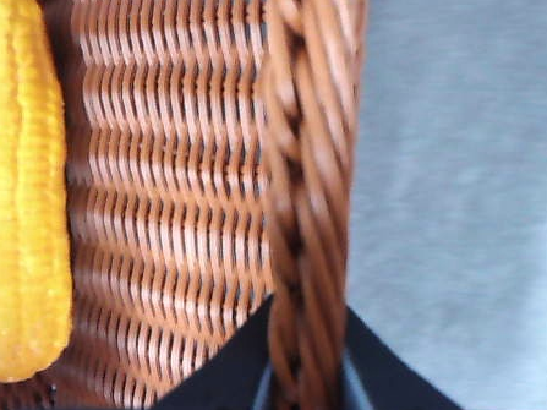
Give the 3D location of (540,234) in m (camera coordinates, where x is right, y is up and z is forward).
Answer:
(0.110, -0.012, 0.221)

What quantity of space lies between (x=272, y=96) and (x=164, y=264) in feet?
0.390

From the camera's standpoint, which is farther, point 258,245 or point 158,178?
point 158,178

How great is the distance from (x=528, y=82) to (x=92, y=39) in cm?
16.9

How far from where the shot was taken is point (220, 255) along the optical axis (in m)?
0.182

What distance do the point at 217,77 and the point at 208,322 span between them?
80mm

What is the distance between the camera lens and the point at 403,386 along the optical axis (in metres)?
0.087

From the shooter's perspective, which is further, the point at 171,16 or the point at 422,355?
the point at 422,355

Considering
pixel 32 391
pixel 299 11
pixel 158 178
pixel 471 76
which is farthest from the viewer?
pixel 32 391

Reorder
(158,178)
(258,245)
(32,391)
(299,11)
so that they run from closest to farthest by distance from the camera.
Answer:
(299,11), (258,245), (158,178), (32,391)

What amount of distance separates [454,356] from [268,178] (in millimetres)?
182

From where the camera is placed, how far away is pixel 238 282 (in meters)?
0.178

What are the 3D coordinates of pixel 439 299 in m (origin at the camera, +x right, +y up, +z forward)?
(0.073, -0.041, 0.238)

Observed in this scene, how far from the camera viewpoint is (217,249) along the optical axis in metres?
0.181

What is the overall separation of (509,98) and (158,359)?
16.8cm

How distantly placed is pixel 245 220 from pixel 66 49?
10.5 centimetres

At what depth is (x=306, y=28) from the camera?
0.277ft

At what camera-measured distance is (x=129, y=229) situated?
0.665 ft

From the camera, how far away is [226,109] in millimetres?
176

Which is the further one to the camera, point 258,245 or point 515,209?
point 515,209

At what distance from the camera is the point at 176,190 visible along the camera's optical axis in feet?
0.621

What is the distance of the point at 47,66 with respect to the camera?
210 millimetres

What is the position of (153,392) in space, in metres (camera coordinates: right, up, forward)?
(-0.042, -0.066, 0.200)
